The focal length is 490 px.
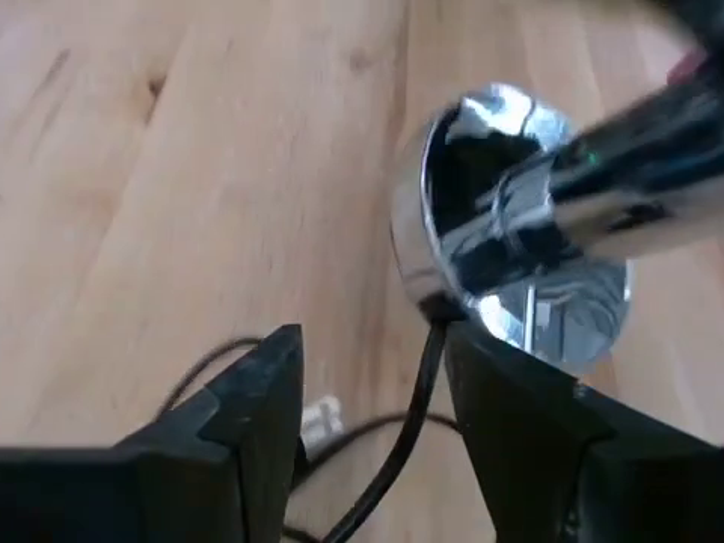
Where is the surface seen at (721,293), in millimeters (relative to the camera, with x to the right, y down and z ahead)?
(186, 11, 267)

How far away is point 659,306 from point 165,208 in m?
0.244

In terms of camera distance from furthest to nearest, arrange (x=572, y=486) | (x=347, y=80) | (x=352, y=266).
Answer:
(x=347, y=80)
(x=352, y=266)
(x=572, y=486)

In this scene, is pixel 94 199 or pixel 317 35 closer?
pixel 94 199

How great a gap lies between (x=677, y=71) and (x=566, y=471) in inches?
14.57

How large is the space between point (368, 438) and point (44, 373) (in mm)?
123

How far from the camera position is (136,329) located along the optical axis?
0.188m

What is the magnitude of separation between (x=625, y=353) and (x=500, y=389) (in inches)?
7.21

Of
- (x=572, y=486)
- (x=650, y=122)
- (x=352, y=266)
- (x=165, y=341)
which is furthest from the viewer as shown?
(x=352, y=266)

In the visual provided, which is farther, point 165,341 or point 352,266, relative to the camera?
point 352,266

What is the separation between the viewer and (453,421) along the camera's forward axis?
20.0 cm

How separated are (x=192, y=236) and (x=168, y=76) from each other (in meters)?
0.102

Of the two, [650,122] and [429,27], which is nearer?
[650,122]

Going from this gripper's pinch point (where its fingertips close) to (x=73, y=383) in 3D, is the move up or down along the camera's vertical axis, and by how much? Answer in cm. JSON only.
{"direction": "down", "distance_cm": 2.3}

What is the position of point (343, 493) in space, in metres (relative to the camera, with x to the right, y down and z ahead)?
(-0.007, 0.080, 0.177)

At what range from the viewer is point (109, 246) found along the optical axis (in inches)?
7.93

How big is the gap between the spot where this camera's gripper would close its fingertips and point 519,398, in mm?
40

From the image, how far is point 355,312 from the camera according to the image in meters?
0.213

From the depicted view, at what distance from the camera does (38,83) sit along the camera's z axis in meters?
0.234

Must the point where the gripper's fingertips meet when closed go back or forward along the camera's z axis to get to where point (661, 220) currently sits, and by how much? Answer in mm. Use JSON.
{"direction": "forward", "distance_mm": 28}

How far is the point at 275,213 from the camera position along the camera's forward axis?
0.228 m

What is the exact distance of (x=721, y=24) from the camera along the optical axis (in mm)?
114

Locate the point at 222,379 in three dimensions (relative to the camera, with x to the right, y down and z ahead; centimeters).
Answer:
(-2.2, 1.7, 7.7)

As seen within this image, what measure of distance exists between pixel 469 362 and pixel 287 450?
37 mm

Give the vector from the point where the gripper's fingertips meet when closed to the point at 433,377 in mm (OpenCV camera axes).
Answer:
(26, 25, 94)

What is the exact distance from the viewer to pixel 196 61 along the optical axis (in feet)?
0.865

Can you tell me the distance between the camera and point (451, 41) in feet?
1.053
